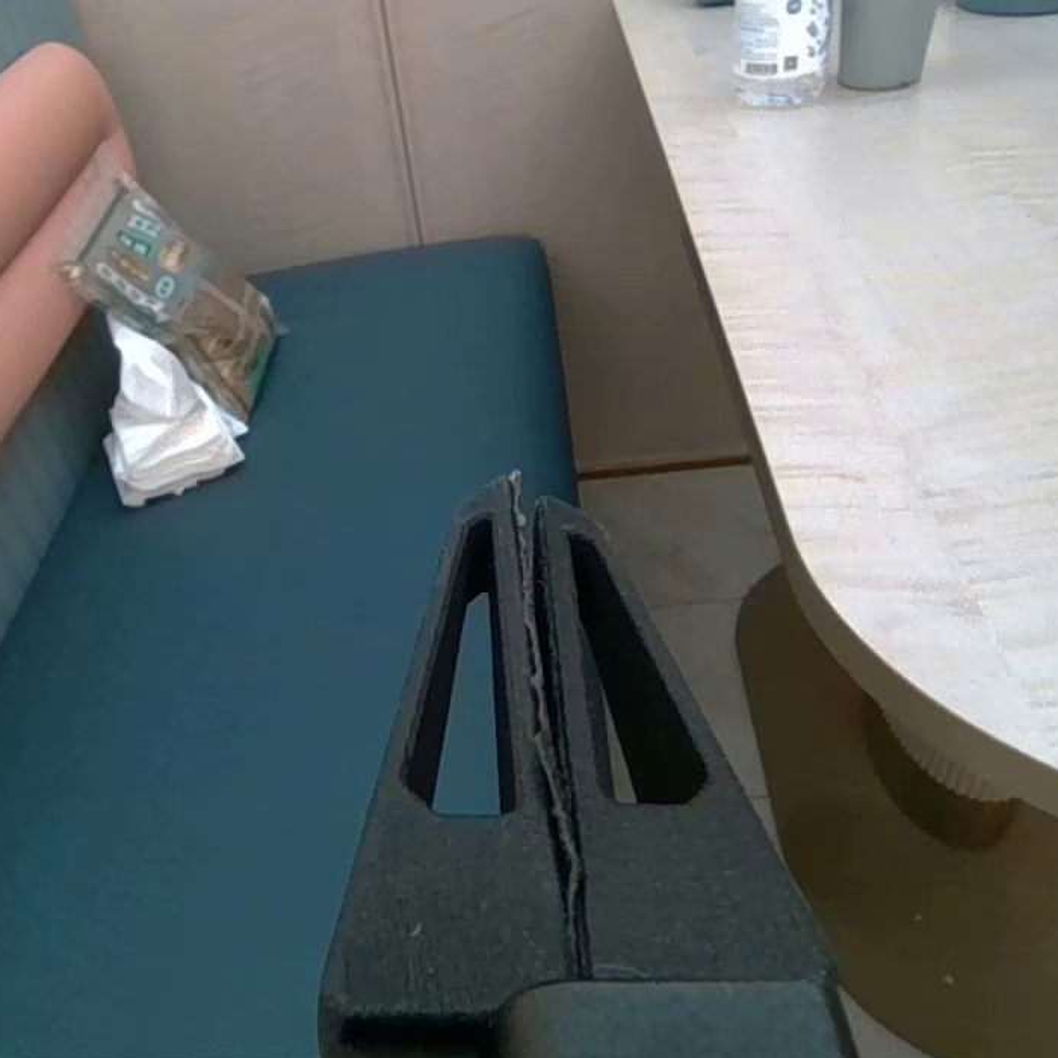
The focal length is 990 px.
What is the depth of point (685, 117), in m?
0.767
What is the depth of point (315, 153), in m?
1.350
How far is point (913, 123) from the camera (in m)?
0.696
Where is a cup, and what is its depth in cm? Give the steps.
Pixel: (880, 65)
Opposite edges: (841, 45), (927, 45)
Span in pixels = 927 - 841 = 86 px
Real span ≈ 6.2 cm
Distance = focal length * real span / span in pixels = 990 * 6.2 / 86 = 71.4 cm
